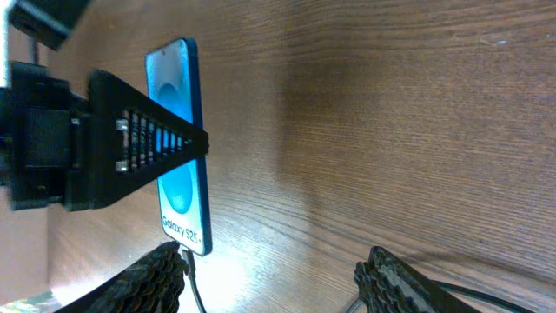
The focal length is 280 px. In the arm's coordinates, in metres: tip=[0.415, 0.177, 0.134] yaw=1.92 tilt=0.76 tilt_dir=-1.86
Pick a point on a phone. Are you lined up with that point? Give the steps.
Phone: at (170, 62)
Spot straight below the gripper: (392, 202)
Offset right in the image: about -0.127 m
Offset up in the image: about 0.102 m
Image right, in the arm's axes = (cos(yaw), sin(yaw)) = (cos(1.92), sin(1.92)) = (-0.342, 0.940)
Image up, in the arm's axes = (-sin(yaw), cos(yaw)) = (-0.940, -0.342)
Move = offset right * image right + offset up * image up = -0.127 * (-0.342, 0.940) + 0.102 * (-0.940, -0.342) = (-0.052, -0.154) m
New position = tip + move = (0.415, 0.177) + (-0.052, -0.154) = (0.363, 0.023) m
Length of the move = sqrt((-0.052)^2 + (-0.154)^2) = 0.163 m
Lined up (within 0.02 m)? 0.163 >= 0.02, so no
